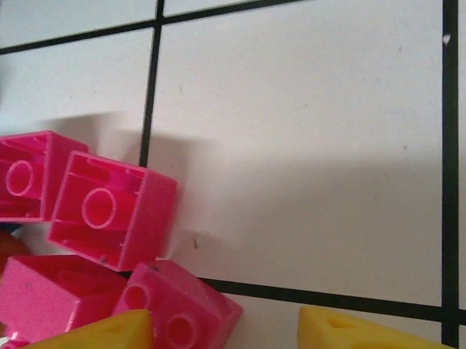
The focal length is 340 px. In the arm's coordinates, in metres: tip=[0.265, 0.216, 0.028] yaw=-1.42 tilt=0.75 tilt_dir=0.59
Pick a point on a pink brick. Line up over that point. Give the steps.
Pink brick: at (178, 332)
Going straight down, the gripper lands at: (224, 327)
Offset right in the image ≈ -0.012 m
Offset up in the image ≈ 0.000 m
Image right, in the arm's axes = (cos(yaw), sin(yaw)) = (cos(-1.42), sin(-1.42)) = (0.150, -0.989)
Image up, in the arm's axes = (-sin(yaw), cos(yaw)) = (0.989, 0.150)
Move = offset right · image right + offset up · image up = -0.012 · (0.150, -0.989) + 0.000 · (0.989, 0.150) = (-0.002, 0.012) m
Goal = tip + move = (0.265, 0.216) + (-0.002, 0.012) = (0.263, 0.228) m
Length of the move = √((-0.002)² + 0.012²) = 0.012 m
Lined up to begin with (within 0.02 m)? 0.012 < 0.02, so yes
